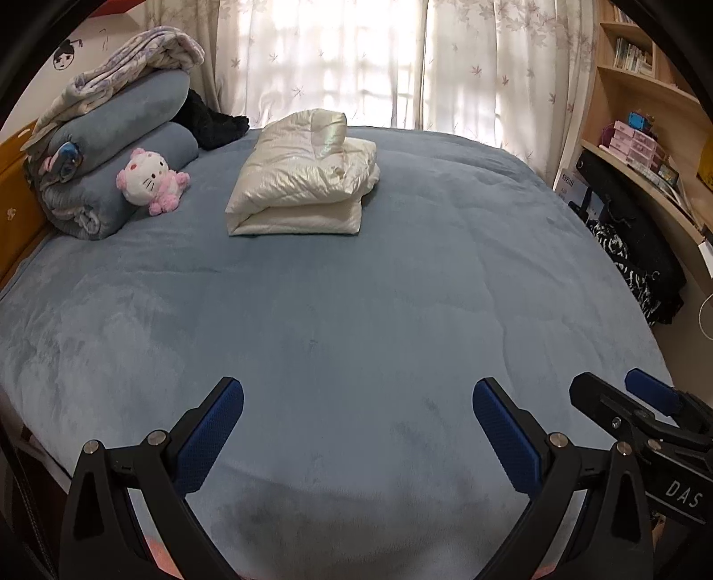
- farthest of the folded jacket at x=303, y=178 and the spot at pixel x=178, y=439: folded jacket at x=303, y=178
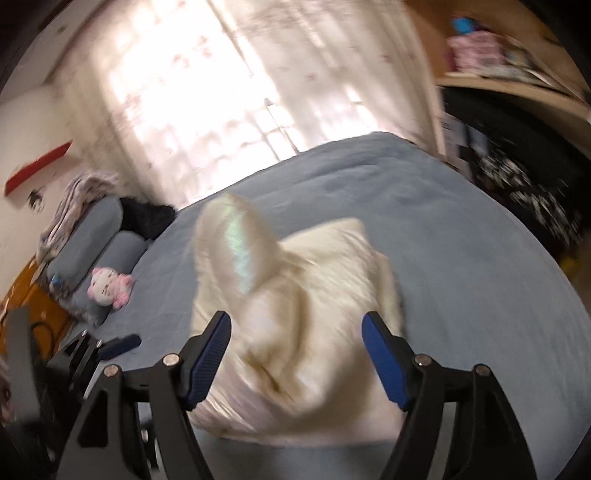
- farthest of the blue-grey bed cover at x=424, y=206 and the spot at pixel x=491, y=253: blue-grey bed cover at x=424, y=206
